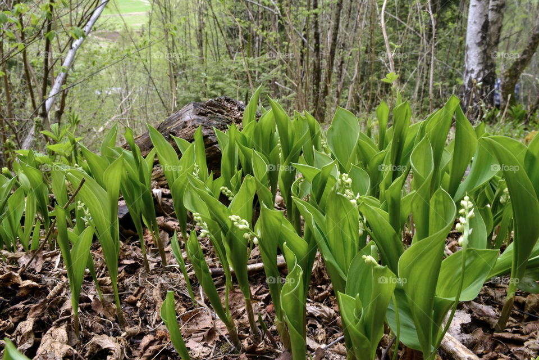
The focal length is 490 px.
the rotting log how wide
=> 185 millimetres
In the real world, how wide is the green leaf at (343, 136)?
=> 50 millimetres
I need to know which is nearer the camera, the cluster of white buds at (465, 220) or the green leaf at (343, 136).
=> the cluster of white buds
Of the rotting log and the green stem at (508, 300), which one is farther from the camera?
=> the rotting log
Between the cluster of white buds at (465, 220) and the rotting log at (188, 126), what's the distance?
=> 812 millimetres
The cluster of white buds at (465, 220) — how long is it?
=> 45 millimetres
